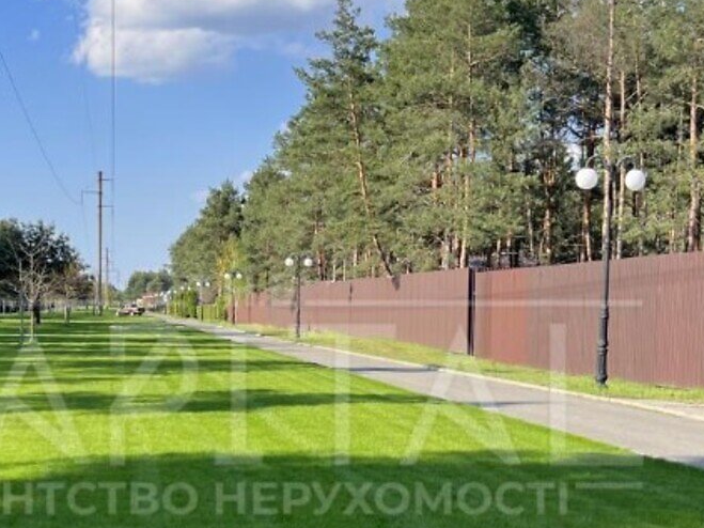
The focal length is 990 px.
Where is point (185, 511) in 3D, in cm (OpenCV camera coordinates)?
(-134, 199, 767)

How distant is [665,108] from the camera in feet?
124

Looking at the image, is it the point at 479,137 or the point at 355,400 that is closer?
the point at 355,400

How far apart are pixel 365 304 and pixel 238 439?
110 ft

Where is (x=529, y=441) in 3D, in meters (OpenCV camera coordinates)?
(2.16, 2.22, 12.31)

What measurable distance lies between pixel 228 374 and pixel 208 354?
27.0 feet

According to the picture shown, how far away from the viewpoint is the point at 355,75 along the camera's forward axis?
169ft

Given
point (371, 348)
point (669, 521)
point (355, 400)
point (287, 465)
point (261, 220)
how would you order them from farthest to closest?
point (261, 220)
point (371, 348)
point (355, 400)
point (287, 465)
point (669, 521)

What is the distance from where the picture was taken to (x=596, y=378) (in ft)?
69.1

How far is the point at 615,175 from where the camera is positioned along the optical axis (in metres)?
41.6

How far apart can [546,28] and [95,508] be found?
37704 mm

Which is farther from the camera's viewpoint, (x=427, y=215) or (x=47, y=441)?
(x=427, y=215)

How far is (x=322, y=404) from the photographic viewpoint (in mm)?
16228

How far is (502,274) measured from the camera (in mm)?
29836

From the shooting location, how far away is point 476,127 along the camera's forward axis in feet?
132

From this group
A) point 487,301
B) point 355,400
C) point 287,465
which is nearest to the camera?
point 287,465

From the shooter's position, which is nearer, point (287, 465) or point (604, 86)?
point (287, 465)

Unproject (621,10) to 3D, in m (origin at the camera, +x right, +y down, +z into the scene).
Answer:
(8.82, -8.28, 35.70)

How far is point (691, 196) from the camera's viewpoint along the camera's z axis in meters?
35.9

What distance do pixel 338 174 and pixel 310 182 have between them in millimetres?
4723

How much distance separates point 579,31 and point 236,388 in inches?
937

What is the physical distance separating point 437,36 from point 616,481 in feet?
105

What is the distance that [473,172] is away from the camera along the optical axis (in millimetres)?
39101
